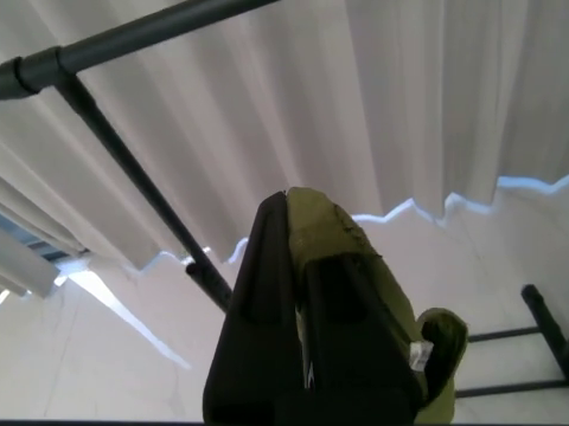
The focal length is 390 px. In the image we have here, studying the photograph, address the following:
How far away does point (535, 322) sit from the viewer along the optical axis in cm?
115.5

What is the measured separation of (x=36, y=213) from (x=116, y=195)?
409 millimetres

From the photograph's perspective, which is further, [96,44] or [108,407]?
[108,407]

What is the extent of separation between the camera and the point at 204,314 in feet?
4.752

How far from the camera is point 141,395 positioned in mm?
1311

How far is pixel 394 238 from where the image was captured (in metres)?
1.446

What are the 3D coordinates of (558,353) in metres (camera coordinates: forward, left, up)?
(1.064, -0.723, -0.373)

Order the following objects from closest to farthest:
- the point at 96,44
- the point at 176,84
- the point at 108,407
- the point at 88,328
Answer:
the point at 96,44 < the point at 176,84 < the point at 108,407 < the point at 88,328

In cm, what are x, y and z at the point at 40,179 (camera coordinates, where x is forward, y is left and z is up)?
(122.4, 81.4, 11.3)

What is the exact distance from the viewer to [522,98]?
1.136m

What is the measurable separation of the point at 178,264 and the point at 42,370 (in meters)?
0.687

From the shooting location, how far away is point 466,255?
4.390 ft

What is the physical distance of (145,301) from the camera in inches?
61.18

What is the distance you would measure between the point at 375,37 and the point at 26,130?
103.3cm

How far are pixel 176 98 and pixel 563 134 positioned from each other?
3.831ft

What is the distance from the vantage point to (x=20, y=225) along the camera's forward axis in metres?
1.488

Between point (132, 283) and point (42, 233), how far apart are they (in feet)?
1.422

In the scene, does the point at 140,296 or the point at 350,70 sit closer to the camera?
the point at 350,70

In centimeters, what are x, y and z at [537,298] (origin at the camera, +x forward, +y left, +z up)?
(117.1, -73.7, -25.2)

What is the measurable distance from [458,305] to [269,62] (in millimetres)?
924

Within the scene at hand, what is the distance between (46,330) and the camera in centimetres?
158.2

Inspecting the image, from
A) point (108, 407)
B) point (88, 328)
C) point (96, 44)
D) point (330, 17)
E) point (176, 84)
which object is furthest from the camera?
point (88, 328)
